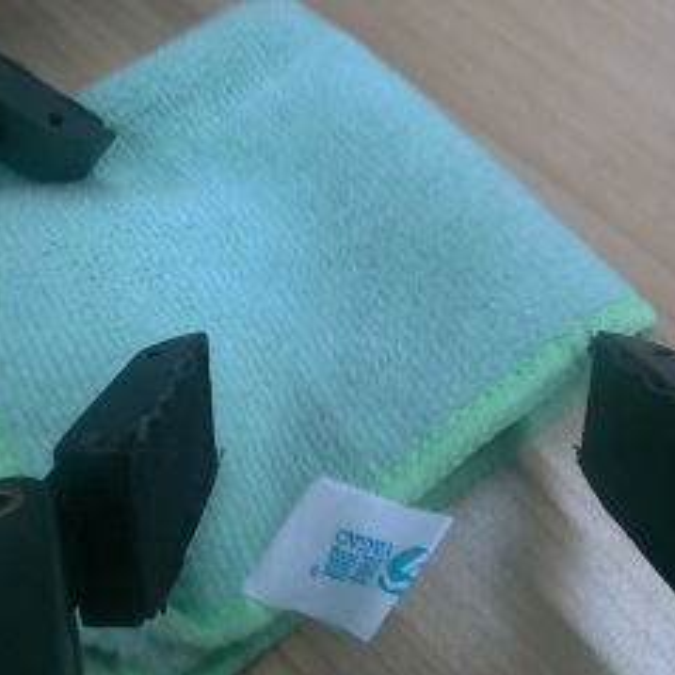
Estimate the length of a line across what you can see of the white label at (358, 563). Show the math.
Actual span ≈ 2.3 cm
Edge pixels: (289, 518), (399, 591)
Span in pixels = √((399 − 289)² + (591 − 518)²) = 132 px
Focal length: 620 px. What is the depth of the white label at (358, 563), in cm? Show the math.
Distance from the camera = focal length × actual span / span in pixels = 620 × 2.3 / 132 = 10.8 cm
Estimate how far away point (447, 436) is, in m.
0.112
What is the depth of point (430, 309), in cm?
12.3
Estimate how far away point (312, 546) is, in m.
0.109
